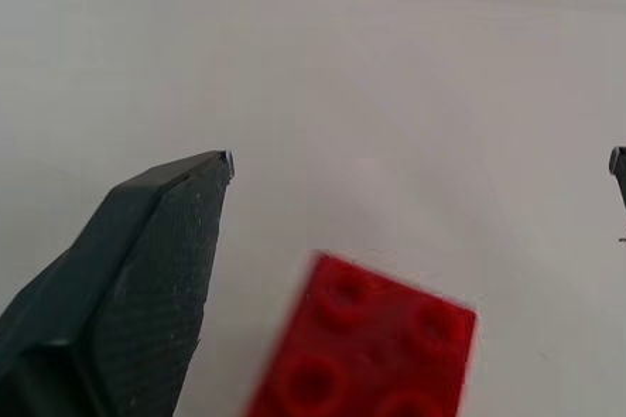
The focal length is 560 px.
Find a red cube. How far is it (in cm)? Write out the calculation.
Position in the image: (362, 385)
Edge pixels: (269, 360), (460, 399)
Size in the image = √((460 - 269)² + (399 - 360)²) = 195 px
Actual size ≈ 3.5 cm
Distance from the camera = focal length × actual size / size in the image = 560 × 3.5 / 195 = 10.1 cm
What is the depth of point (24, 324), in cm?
5.7
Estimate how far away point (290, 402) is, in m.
0.093
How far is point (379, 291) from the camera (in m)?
0.111
